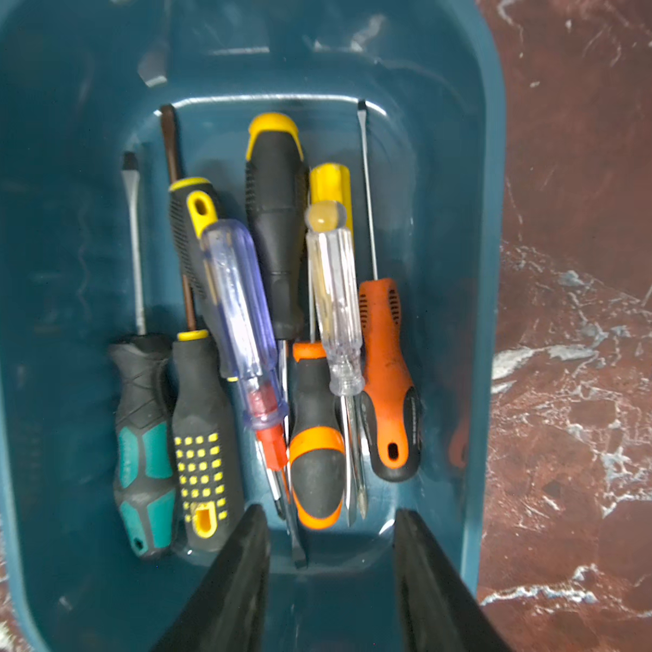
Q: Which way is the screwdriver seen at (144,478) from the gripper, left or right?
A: left
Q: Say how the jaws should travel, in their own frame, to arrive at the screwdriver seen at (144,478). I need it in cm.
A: left 8.3 centimetres; down 4.4 centimetres; forward 5.4 centimetres
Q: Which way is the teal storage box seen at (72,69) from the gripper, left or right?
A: left
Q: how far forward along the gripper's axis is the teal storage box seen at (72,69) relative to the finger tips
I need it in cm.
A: 9.4 centimetres
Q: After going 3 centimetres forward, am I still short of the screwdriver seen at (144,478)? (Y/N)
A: Y
